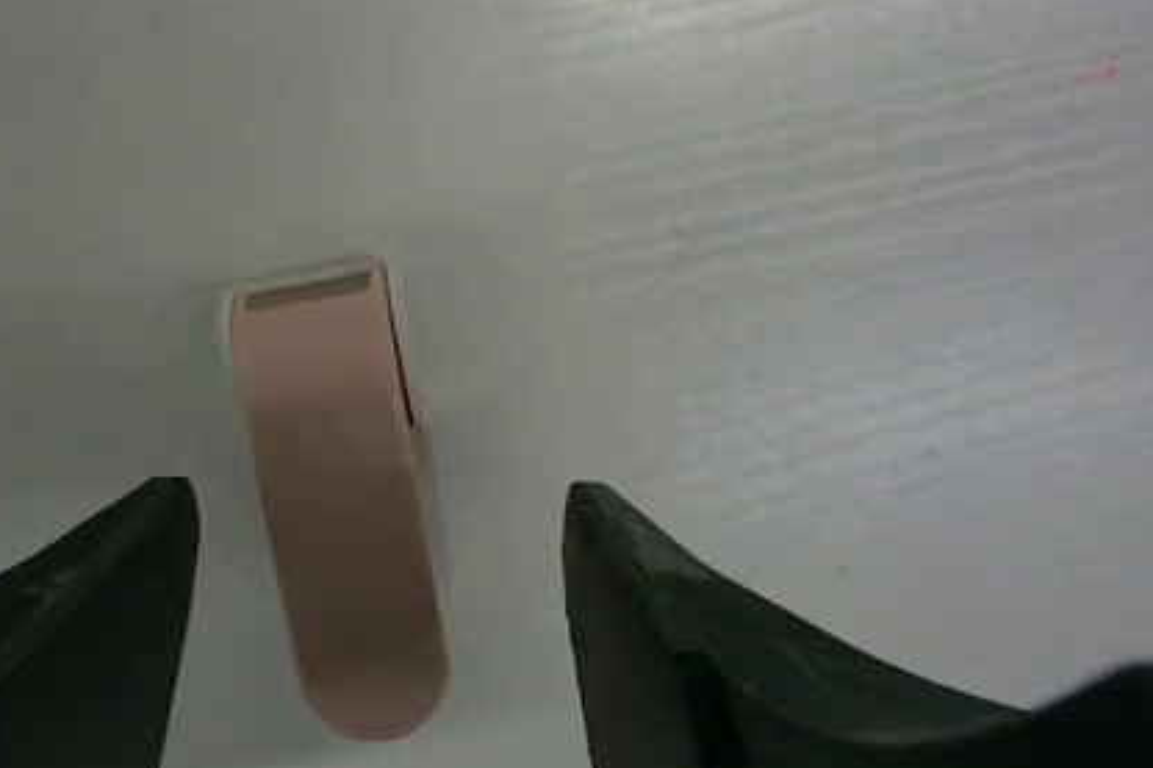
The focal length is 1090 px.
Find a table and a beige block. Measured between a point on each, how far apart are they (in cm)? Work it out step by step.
Table: pixel (855, 34), depth ≈ 16.5 cm
Beige block: pixel (336, 533), depth ≈ 15.1 cm
Difference in the image plane ≈ 10.8 cm
Depth difference = 16.5 − 15.1 = 1.4 cm
Straight-line distance = √(difference in the image plane² + depth difference²) = √(10.8² + 1.4²) = 10.9 cm
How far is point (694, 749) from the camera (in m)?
0.079
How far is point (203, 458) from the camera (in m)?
0.184
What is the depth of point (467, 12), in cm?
16.3
